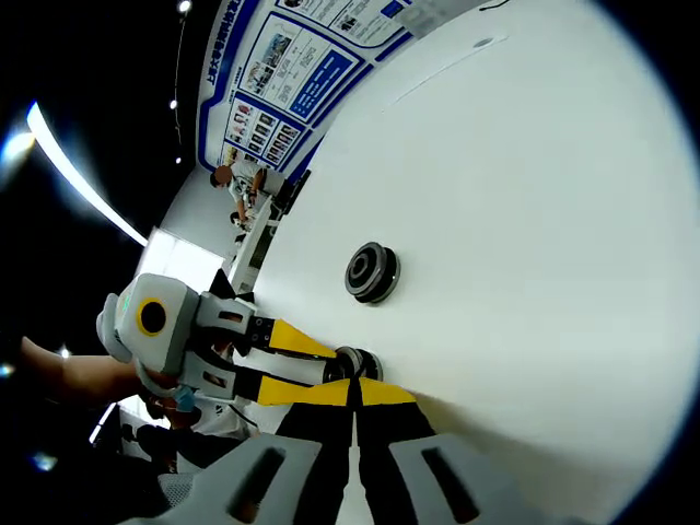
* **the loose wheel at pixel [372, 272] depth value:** 15.2 centimetres
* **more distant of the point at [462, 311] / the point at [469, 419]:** The point at [462, 311]
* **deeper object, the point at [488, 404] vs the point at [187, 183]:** The point at [187, 183]
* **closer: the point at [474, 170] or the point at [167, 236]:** The point at [474, 170]
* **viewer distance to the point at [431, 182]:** 16.9 centimetres
